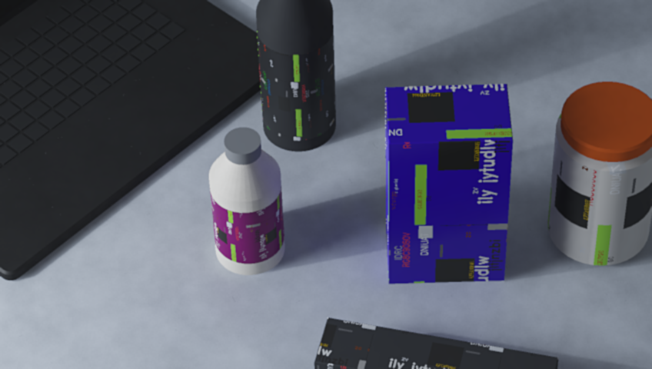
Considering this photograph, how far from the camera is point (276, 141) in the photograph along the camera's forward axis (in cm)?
194.6

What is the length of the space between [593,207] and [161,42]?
1.517 ft

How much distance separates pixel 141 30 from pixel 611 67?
43.6 cm

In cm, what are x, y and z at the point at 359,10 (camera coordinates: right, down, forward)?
(3.2, -16.4, 206.3)

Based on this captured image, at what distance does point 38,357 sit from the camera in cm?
180.0

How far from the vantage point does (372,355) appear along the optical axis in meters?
1.75

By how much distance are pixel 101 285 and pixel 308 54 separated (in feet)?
0.86

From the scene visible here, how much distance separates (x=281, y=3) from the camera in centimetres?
183.0

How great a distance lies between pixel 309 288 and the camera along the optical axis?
1842 mm

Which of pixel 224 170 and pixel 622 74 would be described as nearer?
pixel 224 170

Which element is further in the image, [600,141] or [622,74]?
[622,74]

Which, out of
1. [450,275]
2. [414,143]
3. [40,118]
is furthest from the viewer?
[40,118]

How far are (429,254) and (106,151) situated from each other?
31.7 cm

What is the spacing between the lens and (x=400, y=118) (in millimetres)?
1728

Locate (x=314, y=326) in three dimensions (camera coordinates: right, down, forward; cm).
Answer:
(-0.9, 11.8, 181.5)

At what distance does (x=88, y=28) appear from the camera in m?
2.04

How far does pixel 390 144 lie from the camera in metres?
1.71
